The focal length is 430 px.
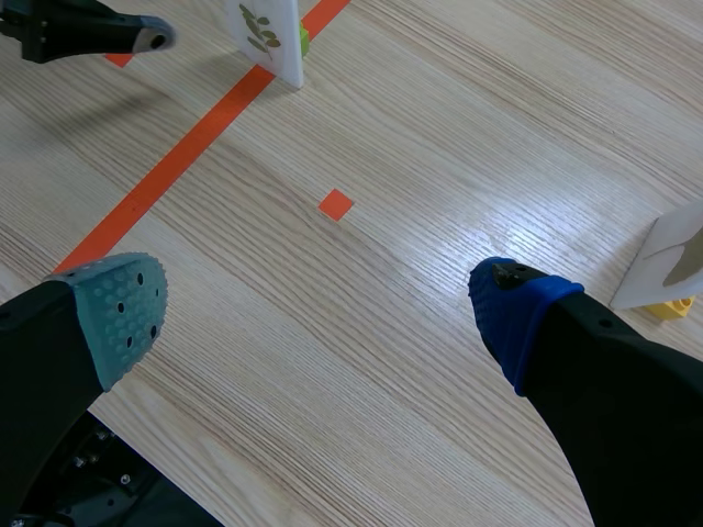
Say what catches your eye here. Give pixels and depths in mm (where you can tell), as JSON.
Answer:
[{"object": "yellow brick", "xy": [670, 309]}, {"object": "ginkgo leaf card", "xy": [681, 258], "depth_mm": 267}, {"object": "lime-green brick", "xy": [304, 37]}]

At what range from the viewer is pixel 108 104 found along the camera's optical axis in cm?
33.7

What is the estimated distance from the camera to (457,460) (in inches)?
11.11

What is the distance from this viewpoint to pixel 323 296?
1.009 ft

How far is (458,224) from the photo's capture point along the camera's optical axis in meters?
0.327

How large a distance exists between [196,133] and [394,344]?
222 millimetres

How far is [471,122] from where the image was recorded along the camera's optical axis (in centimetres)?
35.1

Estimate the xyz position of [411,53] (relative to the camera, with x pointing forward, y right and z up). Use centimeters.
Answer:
(36.6, 4.5, 17.9)

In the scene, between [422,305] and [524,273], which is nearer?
[524,273]

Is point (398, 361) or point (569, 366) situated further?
point (398, 361)

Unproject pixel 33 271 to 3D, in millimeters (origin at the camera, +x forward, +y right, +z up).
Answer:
(299, -229, -7)

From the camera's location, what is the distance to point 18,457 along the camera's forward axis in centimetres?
7.5

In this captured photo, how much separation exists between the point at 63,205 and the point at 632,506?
368 mm

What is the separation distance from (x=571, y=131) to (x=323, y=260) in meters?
0.233

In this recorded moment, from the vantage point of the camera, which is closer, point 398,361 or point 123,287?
point 123,287

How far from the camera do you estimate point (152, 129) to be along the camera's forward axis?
0.335 m

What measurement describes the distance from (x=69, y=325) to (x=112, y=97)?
324 millimetres

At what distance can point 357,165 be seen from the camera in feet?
1.104
